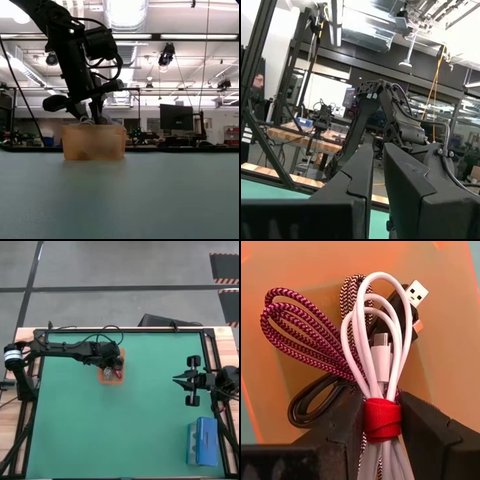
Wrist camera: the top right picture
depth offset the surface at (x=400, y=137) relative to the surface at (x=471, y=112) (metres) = -5.11
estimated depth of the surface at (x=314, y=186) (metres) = 0.91
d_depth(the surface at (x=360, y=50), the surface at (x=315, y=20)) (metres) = 1.01
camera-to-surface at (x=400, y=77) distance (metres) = 5.56
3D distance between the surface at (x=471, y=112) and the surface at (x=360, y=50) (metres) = 3.23
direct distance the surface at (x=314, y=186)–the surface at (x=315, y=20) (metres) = 4.40
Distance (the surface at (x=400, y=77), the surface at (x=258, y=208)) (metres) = 5.72
